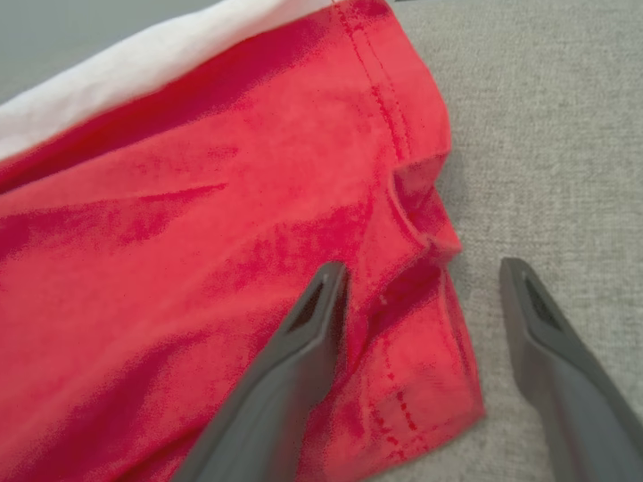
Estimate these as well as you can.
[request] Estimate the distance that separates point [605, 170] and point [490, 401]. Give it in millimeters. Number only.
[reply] 66
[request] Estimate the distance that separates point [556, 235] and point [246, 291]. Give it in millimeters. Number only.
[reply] 74
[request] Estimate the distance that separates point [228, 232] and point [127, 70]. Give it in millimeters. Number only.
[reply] 67
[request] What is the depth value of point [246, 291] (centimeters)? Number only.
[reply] 10.9
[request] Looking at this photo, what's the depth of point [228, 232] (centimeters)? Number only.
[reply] 12.4
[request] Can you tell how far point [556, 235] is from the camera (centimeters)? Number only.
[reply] 9.5
